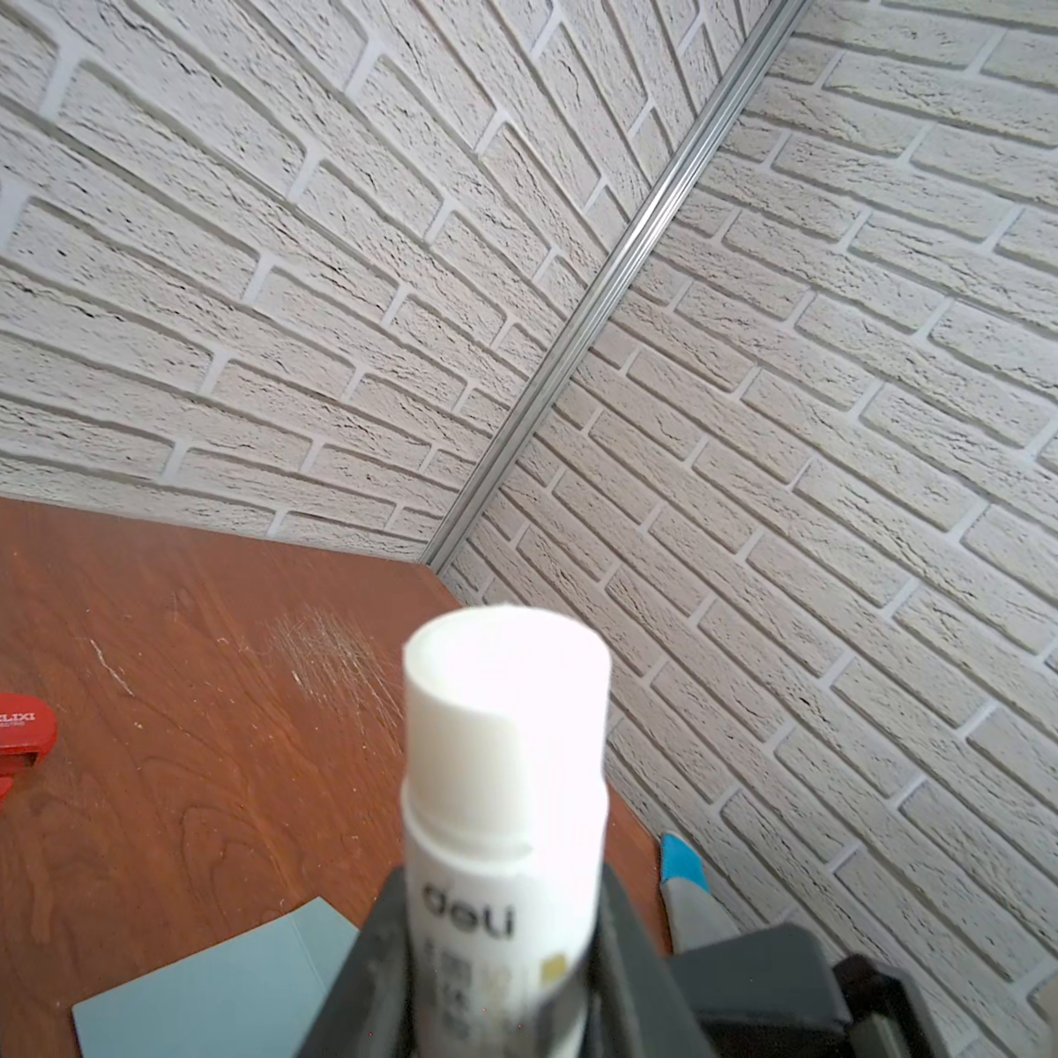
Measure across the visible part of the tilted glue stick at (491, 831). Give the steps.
Real span ≈ 2.4 cm
Endpoints: (403, 830), (605, 833)
Span in the image = √((605 - 403)² + (833 - 830)²) = 202 px
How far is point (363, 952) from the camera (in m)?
0.074
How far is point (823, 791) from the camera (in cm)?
64.0
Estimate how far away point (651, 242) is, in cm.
80.6
